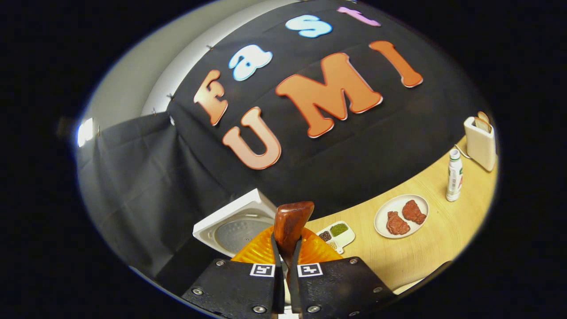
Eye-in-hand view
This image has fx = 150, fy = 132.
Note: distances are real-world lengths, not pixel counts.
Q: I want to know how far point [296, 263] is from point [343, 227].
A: 520 mm.
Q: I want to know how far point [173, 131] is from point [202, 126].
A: 303 mm.
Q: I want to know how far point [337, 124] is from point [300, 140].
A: 182 mm.
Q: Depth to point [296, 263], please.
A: 69 mm.
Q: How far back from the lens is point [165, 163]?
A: 654 mm.
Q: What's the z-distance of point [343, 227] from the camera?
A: 479 mm.
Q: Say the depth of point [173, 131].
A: 815 mm.
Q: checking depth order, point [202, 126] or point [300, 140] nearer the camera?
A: Point [300, 140].
